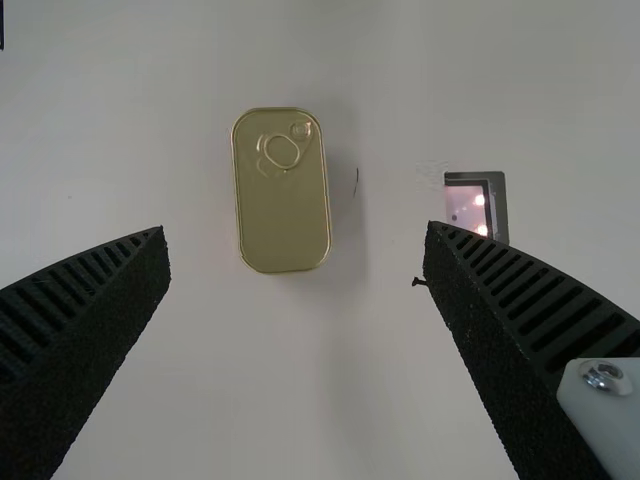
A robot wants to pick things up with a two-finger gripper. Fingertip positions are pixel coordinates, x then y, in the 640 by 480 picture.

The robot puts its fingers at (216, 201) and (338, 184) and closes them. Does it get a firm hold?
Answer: Yes

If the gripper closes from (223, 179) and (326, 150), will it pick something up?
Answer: Yes

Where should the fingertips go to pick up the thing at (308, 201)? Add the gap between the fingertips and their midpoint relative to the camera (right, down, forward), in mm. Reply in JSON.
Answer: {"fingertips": [[220, 202], [336, 193]], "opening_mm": 81, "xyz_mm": [-28, -29, 274]}

